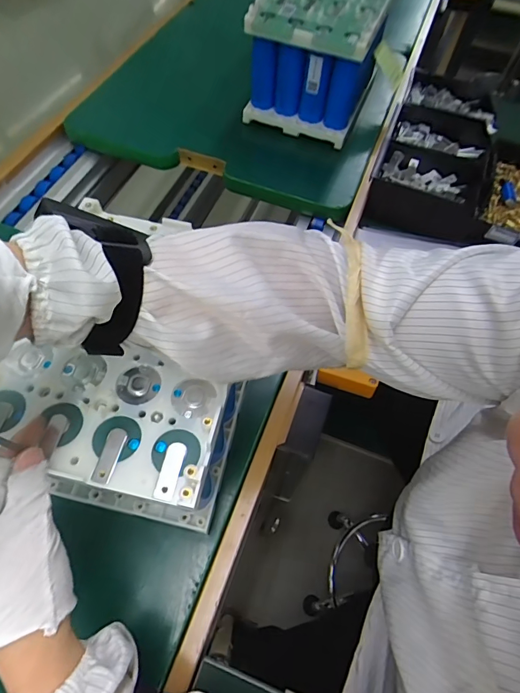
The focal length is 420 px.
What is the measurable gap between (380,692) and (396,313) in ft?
1.342

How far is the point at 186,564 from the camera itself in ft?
1.268

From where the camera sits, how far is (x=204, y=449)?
0.946 feet

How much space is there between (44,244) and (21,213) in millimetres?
527

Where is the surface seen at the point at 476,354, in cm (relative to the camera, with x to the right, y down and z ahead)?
(13.6, 0.5, 26.3)

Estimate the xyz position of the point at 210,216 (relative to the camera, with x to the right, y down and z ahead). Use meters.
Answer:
(-0.122, -0.320, 1.029)

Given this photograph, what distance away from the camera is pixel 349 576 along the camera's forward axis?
1030 millimetres

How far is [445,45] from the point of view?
1.158 meters

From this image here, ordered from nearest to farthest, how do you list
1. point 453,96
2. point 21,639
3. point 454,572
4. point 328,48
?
point 21,639, point 454,572, point 328,48, point 453,96

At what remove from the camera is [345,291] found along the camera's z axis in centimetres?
29.5

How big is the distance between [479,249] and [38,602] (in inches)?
13.82

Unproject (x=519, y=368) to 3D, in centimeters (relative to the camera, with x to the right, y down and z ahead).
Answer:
(15.3, 1.3, 24.7)

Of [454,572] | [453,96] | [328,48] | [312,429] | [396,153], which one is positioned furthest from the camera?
[453,96]

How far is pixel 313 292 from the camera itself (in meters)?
0.287

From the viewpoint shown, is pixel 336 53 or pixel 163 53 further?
pixel 163 53

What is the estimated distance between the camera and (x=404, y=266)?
0.956ft

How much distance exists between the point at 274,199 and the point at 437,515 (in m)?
0.493

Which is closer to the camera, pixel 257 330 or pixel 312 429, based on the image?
pixel 257 330

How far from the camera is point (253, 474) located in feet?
1.417

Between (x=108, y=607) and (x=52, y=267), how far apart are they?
0.319 metres

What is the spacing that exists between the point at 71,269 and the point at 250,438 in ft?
0.972

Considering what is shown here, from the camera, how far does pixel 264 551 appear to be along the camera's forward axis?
1078 millimetres

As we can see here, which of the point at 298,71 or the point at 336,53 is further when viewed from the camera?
the point at 298,71
